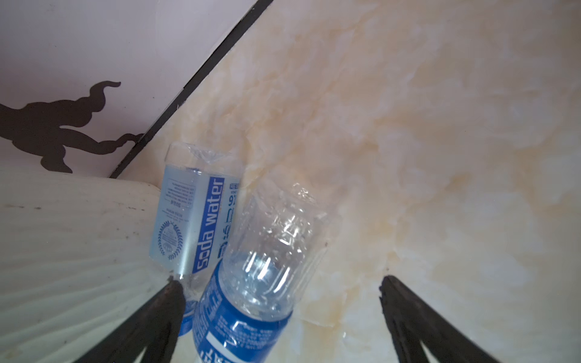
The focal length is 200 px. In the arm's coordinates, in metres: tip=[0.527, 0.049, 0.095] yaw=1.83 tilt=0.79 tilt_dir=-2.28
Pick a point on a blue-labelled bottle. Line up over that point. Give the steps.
Blue-labelled bottle: at (263, 273)
Where the gripper would land: (328, 254)
Error right in the image ≈ -0.027 m
Error up in the image ≈ -0.003 m
Image right, in the arm's axes = (cos(yaw), sin(yaw)) = (cos(1.83), sin(1.83)) = (-0.256, 0.967)
Image up, in the arm's axes = (-sin(yaw), cos(yaw)) = (-0.967, -0.256)
Move = error right × image right + error up × image up = -0.027 × (-0.256, 0.967) + (-0.003) × (-0.967, -0.256) = (0.010, -0.025) m
New position = tip + move = (0.527, 0.049) + (0.010, -0.025) = (0.537, 0.024) m
Distance to move = √(0.010² + (-0.025)²) = 0.027 m
Lined up to begin with (within 0.02 m)? 0.027 ≥ 0.02, so no
